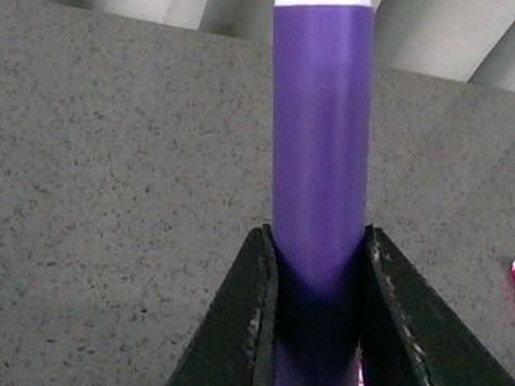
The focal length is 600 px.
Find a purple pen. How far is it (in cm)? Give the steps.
Position in the image: (322, 18)
Opposite edges: (274, 221), (364, 221)
Size in the image = 364 - 274 = 90 px
True size: about 1.3 cm
Depth = focal length * true size / size in the image = 600 * 1.3 / 90 = 8.7 cm
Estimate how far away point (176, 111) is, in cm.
35.4
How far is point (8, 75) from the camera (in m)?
0.324
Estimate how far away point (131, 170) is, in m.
0.307
